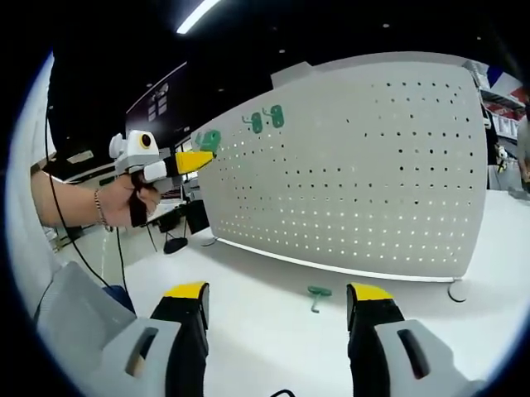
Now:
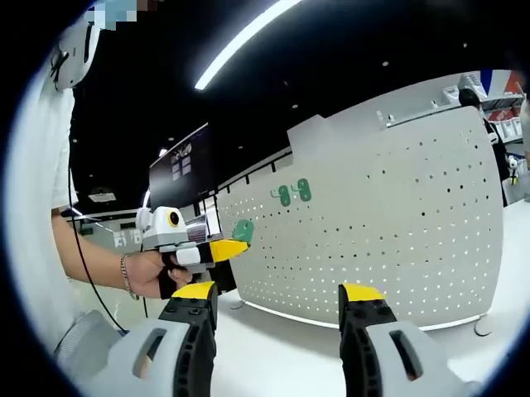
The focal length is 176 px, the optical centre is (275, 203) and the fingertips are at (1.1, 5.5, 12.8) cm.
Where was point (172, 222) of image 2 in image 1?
[144, 144]
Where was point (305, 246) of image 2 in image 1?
[277, 178]
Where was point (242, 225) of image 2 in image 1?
[209, 136]
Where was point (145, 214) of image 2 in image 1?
[118, 141]
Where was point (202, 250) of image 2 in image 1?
[168, 163]
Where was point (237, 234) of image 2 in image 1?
[203, 143]
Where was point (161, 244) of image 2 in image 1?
[131, 165]
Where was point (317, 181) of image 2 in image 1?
[292, 110]
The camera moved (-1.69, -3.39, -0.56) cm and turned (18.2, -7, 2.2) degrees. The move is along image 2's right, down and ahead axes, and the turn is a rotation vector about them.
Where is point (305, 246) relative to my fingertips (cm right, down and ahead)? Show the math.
Same point in image 1: (277, 178)
Lens distortion: too large to triangulate
Estimated depth ~ 34.8 cm
Right of the camera ~ 6.3 cm
Down from the camera ~ 8.7 cm
From the fingertips = (right, down, depth) - fingertips = (6.3, 8.7, 34.8) - (1.1, 5.5, 12.8) = (5.2, 3.2, 22.0) cm
Between the fingers? no
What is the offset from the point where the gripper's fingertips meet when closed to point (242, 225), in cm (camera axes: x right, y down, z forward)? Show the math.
Same point in image 1: (209, 136)
Lens distortion: too large to triangulate
Estimated depth ~ 23.2 cm
Right of the camera ~ -4.5 cm
Down from the camera ~ 3.0 cm
From the fingertips = (right, down, depth) - fingertips = (-4.5, 3.0, 23.2) - (1.1, 5.5, 12.8) = (-5.6, -2.5, 10.4) cm
Between the fingers? no
